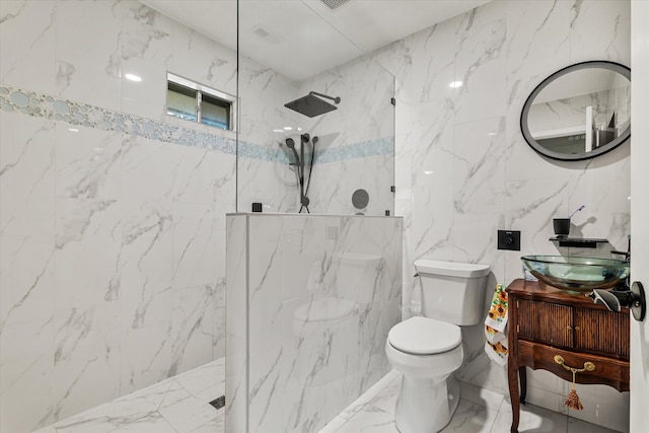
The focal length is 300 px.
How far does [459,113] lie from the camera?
216 cm

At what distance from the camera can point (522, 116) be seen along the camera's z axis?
191 centimetres

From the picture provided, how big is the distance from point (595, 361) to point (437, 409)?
79cm

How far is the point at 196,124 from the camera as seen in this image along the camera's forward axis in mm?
2410

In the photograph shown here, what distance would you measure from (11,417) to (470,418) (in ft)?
8.28

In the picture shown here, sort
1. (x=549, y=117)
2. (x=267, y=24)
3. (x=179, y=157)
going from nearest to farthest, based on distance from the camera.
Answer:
(x=267, y=24), (x=549, y=117), (x=179, y=157)

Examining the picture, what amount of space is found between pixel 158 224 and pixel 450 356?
2080mm

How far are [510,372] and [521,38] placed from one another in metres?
2.01

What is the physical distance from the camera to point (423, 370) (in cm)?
153

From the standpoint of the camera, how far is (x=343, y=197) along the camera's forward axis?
6.35 feet

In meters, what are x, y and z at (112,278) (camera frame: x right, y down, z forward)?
(-1.38, 0.40, 1.97)

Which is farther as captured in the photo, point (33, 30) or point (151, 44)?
point (151, 44)

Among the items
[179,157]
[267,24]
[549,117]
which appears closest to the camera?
[267,24]

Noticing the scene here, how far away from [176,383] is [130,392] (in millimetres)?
282

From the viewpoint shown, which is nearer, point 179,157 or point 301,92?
point 301,92

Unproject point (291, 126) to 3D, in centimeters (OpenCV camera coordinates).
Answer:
(-18, -49, 164)

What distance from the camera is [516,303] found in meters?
1.58

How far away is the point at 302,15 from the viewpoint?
1.71m

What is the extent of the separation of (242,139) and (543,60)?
1879mm

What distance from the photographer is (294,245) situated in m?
1.57

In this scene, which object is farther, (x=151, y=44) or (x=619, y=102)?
(x=151, y=44)

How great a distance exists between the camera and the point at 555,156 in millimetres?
1807

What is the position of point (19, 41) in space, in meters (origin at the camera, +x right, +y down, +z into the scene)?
(-1.64, -0.95, 1.63)
